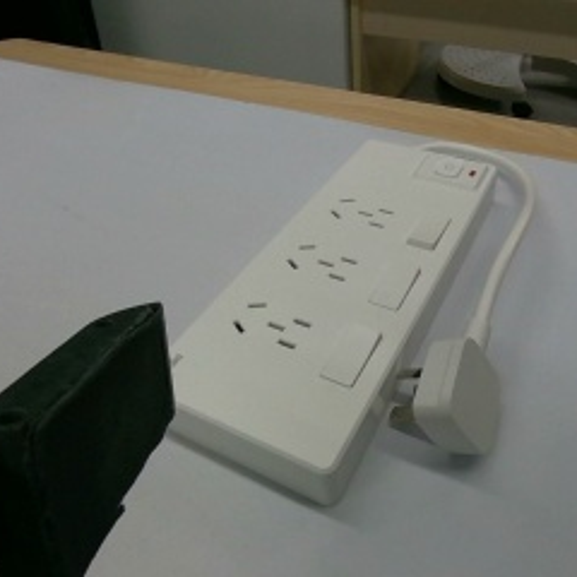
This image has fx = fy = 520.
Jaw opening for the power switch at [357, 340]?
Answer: 1.6 centimeters.
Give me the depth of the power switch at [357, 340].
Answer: 21.3 centimeters.
